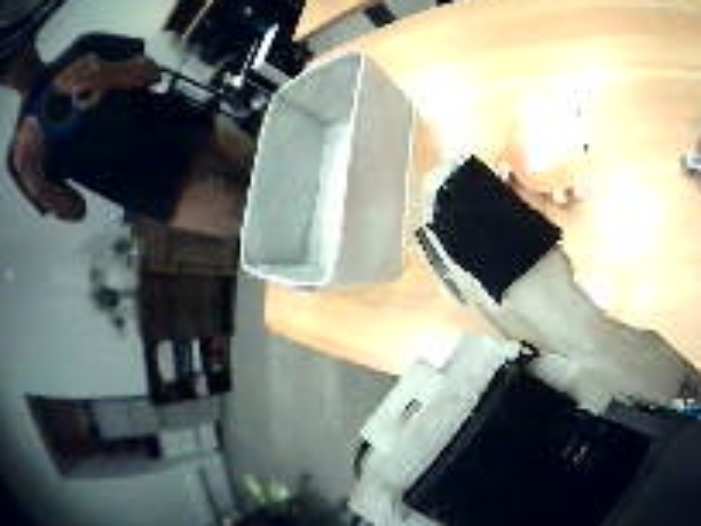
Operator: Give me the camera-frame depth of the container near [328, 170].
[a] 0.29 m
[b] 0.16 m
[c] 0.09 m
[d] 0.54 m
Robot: [d]
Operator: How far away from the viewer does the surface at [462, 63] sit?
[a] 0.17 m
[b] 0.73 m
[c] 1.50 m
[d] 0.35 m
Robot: [d]
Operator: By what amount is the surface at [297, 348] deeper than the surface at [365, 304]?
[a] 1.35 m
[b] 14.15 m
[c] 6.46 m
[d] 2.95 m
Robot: [a]
